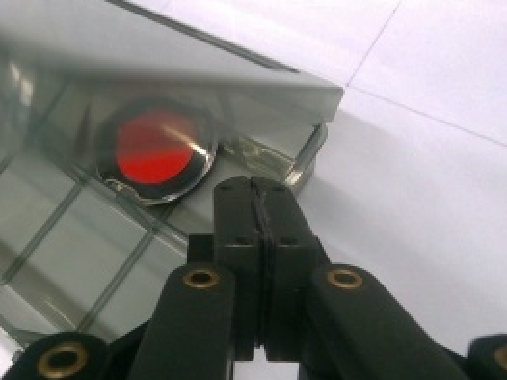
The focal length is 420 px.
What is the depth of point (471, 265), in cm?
16.5
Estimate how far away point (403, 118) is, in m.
0.193
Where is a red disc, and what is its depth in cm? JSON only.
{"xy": [157, 135], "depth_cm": 19.8}
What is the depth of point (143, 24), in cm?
24.6
